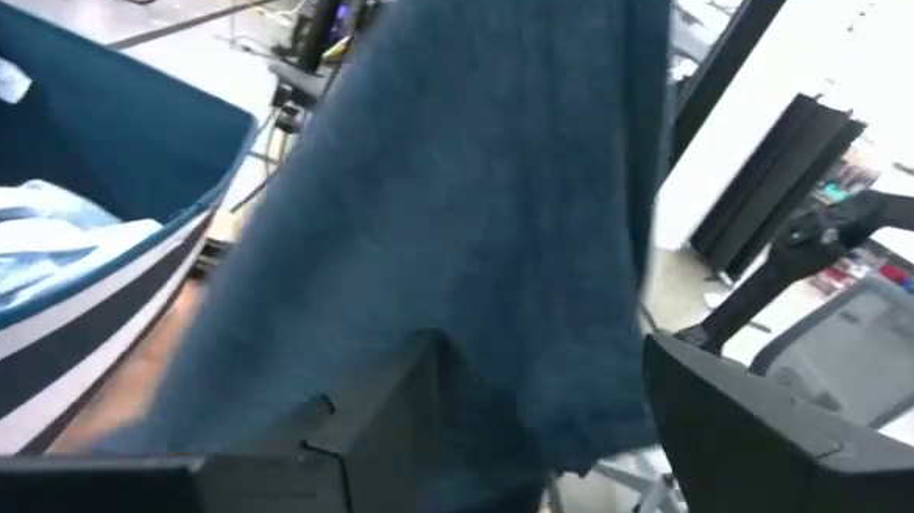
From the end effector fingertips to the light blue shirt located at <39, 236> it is 17 inches.
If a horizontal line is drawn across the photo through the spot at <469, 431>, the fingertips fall above it.
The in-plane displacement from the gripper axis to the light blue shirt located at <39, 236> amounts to 14 inches left and 2 inches down.
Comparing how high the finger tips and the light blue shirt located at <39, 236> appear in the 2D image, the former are lower.
